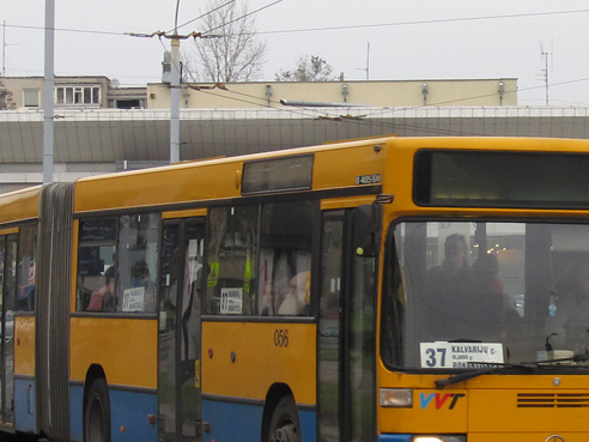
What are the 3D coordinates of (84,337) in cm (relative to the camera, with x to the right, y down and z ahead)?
(-196, 108, 1671)

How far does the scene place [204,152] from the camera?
7334 cm

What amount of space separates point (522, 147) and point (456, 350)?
144 centimetres

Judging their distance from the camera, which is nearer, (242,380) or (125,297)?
(242,380)

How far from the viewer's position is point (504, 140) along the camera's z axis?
11443 millimetres

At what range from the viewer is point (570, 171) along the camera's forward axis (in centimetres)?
1152

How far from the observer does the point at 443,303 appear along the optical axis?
11.0 metres

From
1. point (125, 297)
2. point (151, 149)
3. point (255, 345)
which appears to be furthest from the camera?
point (151, 149)

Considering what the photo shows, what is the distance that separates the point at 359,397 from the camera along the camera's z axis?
1130 centimetres

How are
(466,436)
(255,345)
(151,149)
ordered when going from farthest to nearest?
(151,149) → (255,345) → (466,436)

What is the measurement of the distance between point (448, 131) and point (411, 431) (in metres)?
56.8

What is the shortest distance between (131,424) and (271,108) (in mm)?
57985

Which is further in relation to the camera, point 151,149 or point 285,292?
point 151,149

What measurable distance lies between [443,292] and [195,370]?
3.67 metres

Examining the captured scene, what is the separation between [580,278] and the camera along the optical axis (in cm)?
1125

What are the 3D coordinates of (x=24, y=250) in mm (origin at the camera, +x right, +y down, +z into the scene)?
(-2837, 311, 18768)

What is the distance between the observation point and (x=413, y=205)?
36.6 ft

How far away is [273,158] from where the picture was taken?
13.0 meters

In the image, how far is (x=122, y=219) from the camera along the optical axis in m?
16.0

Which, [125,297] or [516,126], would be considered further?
[516,126]

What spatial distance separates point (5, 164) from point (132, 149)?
5645mm

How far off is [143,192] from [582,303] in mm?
5515

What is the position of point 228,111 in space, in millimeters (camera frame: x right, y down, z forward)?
(-2666, -4374, 70969)
